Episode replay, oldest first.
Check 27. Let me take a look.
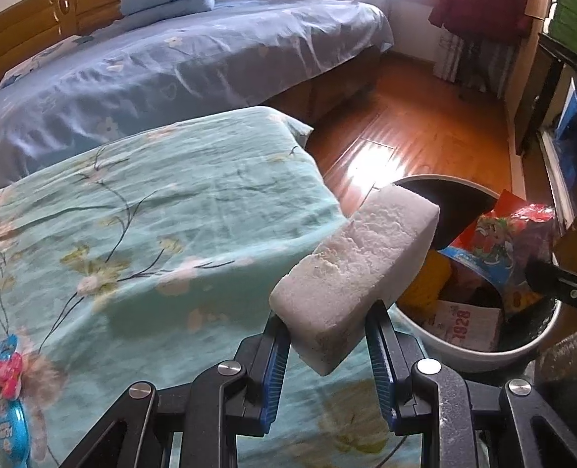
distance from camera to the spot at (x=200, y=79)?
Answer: 22.0 inches
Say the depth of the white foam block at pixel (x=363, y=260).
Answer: 4.1 inches
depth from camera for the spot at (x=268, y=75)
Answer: 28.7 inches
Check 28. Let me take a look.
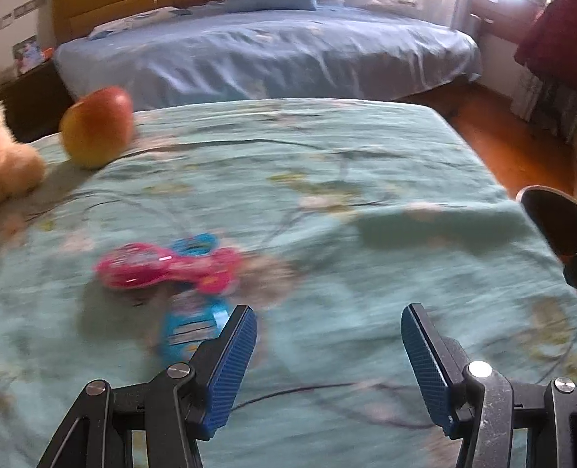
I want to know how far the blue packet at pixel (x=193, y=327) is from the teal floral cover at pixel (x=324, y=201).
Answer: 5.5 inches
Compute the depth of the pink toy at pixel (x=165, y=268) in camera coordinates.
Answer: 6.9 inches
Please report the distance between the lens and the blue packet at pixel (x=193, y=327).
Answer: 5.9 inches
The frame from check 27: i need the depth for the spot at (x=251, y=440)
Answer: 4.9 inches
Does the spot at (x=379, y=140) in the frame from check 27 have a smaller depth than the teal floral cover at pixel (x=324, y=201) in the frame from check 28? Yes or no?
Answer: no
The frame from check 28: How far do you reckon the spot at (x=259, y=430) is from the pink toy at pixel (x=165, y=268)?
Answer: 4.2 inches
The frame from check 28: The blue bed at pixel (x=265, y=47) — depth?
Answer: 19.7 inches
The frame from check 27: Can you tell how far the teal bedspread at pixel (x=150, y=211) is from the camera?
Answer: 9.3 inches
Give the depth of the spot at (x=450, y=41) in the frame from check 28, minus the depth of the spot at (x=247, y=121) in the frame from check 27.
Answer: 26.9 inches
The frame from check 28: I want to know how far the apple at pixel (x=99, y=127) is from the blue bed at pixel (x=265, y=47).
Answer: 14.9 inches
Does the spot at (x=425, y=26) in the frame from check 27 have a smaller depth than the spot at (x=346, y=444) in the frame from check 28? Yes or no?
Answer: no
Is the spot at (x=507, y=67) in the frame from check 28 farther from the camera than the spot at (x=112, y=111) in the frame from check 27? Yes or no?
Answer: yes
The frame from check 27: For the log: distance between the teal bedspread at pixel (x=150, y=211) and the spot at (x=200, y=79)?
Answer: 17.6 inches
